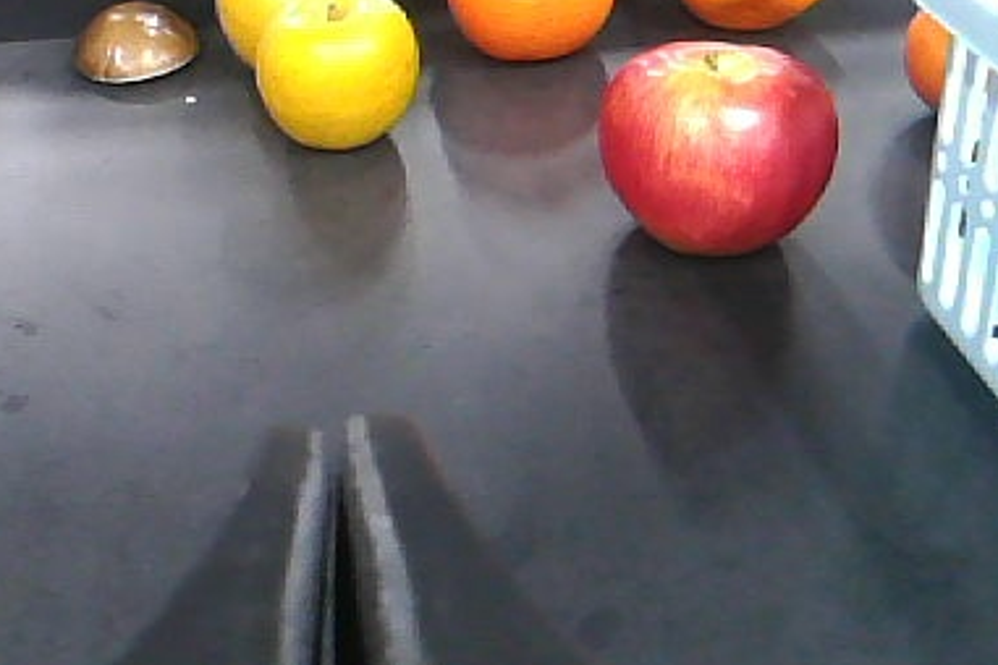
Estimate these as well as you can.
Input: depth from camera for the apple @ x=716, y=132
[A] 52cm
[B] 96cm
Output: A
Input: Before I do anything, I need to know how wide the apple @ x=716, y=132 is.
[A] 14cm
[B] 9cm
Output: B
